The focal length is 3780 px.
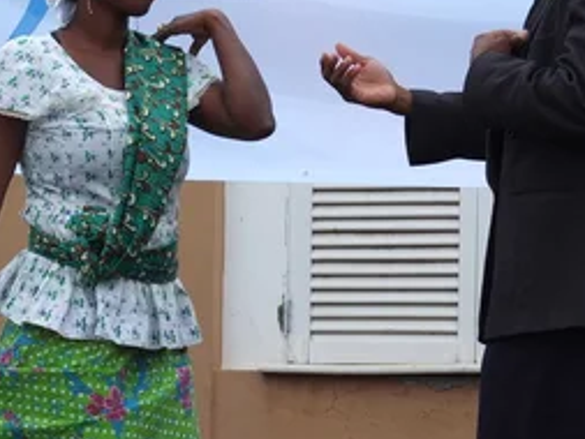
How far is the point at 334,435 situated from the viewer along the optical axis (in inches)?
434

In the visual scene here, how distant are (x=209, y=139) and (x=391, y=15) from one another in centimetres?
55

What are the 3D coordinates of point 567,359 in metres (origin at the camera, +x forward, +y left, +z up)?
(6.93, -0.50, -0.26)

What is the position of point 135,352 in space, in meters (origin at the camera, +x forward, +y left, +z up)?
(7.95, 0.33, -0.28)

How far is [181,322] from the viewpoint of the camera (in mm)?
8005

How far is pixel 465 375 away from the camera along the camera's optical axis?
1101 cm

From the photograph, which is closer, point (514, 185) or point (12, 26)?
point (514, 185)

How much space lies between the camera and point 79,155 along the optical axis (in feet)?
25.8

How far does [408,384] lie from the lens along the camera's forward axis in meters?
11.0

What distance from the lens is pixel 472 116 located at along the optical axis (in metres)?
6.96

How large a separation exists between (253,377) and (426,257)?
2.12 feet

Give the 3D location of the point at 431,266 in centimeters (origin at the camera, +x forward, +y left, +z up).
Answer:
(1123, -41, -14)

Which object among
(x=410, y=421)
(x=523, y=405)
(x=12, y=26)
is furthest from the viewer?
(x=410, y=421)

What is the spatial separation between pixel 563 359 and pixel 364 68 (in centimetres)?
69

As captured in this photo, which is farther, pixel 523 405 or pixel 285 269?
pixel 285 269

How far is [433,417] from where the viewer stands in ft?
36.0

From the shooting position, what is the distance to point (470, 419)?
10952 mm

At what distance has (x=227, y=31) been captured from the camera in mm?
8257

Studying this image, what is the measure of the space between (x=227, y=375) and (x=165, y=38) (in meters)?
2.88

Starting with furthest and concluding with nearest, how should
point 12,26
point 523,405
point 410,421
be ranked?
point 410,421, point 12,26, point 523,405

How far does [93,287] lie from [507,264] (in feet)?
3.89

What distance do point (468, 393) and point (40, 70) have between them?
3.31m

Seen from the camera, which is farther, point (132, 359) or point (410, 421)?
point (410, 421)
